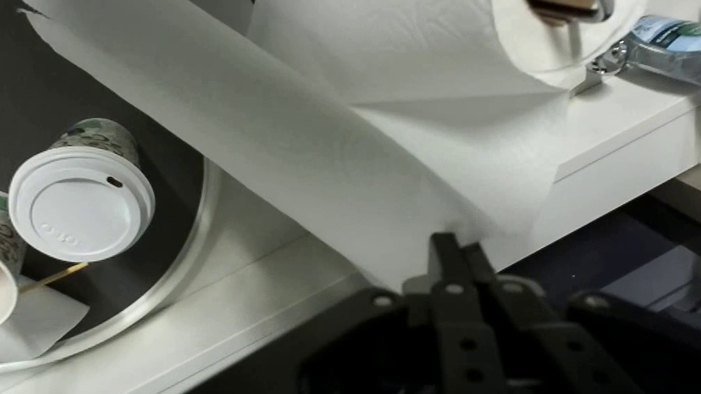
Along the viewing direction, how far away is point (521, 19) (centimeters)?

20.0 cm.

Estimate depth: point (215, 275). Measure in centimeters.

57.6 cm.

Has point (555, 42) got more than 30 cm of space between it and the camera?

Nope.

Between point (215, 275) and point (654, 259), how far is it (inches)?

22.6 in.

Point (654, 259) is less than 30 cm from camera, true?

Nope.

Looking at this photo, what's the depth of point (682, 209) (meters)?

0.658 m.

